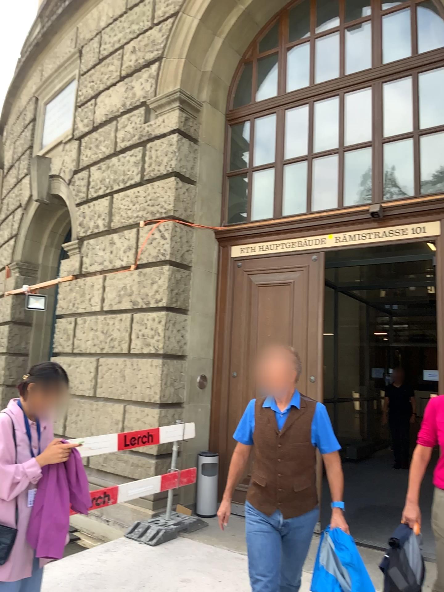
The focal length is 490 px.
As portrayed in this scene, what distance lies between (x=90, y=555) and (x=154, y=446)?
1.00m

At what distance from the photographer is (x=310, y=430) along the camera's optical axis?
8.79ft

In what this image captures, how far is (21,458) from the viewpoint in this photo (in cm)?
223

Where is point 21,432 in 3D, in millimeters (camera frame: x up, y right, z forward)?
(-634, -928, 2262)

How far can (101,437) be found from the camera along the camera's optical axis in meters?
4.17

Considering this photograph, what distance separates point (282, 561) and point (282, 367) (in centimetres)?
101

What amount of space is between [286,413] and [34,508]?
1320 mm

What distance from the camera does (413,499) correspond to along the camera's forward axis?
109 inches

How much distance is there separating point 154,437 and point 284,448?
2150 millimetres

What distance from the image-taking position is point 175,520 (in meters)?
4.81

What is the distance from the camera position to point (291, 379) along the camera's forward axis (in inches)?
107

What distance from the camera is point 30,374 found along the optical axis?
7.64ft

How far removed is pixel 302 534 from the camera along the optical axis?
2678 mm

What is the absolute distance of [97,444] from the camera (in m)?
4.06

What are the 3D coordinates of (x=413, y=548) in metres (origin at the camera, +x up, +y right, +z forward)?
(-1.38, 1.04, 2.69)

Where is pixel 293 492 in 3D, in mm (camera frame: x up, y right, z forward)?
(-1062, 379, 2639)
